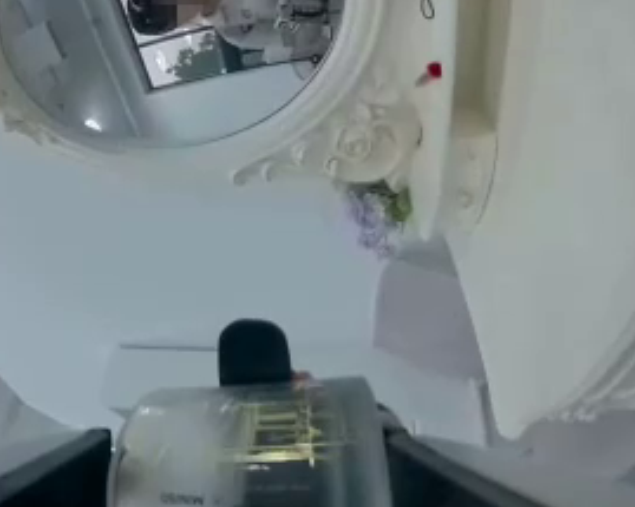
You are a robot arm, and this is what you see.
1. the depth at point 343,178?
approximately 634 millimetres
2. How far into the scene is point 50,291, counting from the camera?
approximately 973 millimetres
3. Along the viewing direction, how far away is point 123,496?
approximately 77 millimetres
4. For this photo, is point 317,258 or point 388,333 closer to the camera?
point 317,258
